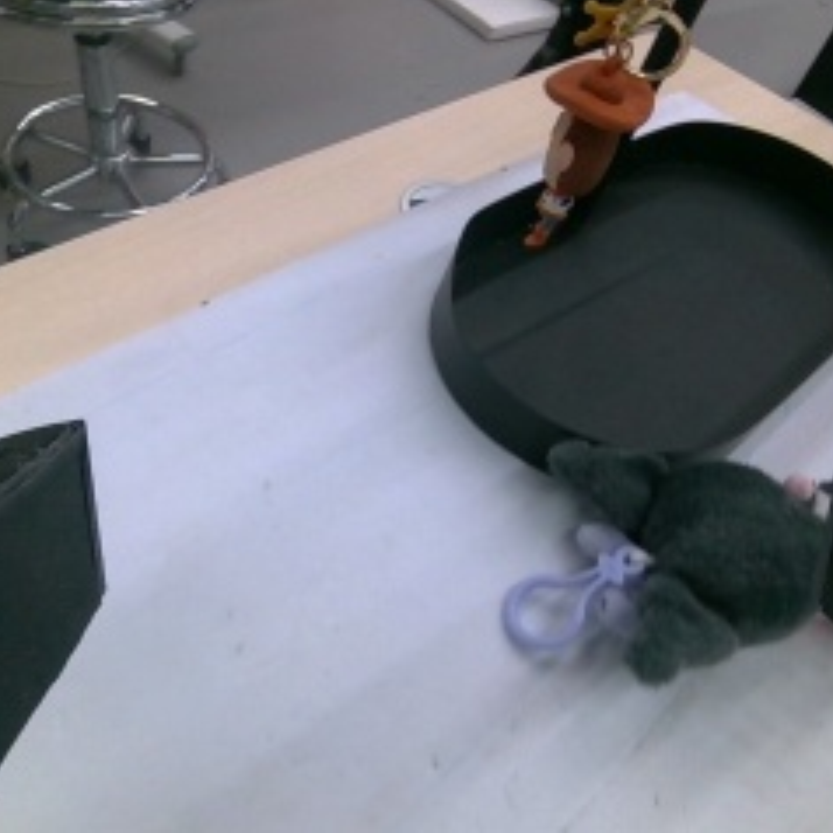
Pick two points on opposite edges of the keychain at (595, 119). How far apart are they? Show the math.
Real size ≈ 2.9 cm
Endpoints: (547, 91), (623, 135)
Size in pixels = √((623 − 547)² + (135 − 91)²) = 88 px
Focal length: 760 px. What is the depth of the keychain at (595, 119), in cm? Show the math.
Distance from the camera = focal length × real size ÷ size in pixels = 760 × 2.9 ÷ 88 = 25.0 cm
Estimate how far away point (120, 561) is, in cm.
25.6
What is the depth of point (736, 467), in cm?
26.3
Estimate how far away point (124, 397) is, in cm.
29.7
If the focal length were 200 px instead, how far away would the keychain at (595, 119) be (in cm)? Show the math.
Distance from the camera = focal length × real size ÷ size in pixels = 200 × 2.9 ÷ 88 = 6.6 cm
